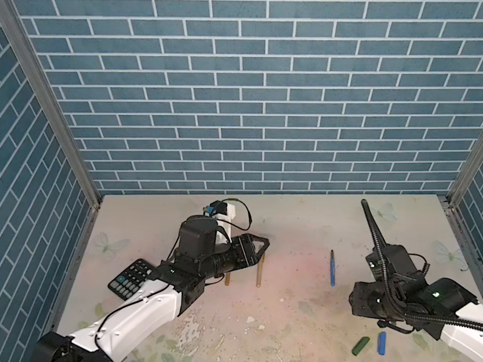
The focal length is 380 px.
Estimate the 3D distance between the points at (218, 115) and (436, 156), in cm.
66.9
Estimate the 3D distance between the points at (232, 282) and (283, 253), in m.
0.174
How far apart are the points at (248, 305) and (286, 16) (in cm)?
69.7
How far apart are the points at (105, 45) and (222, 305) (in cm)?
69.6
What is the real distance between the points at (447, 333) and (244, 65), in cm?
74.6
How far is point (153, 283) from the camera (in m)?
0.604
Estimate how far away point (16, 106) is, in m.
0.879
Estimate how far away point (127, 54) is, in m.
0.909
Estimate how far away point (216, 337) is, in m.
0.929
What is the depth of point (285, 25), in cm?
85.8
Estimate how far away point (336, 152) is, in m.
1.137
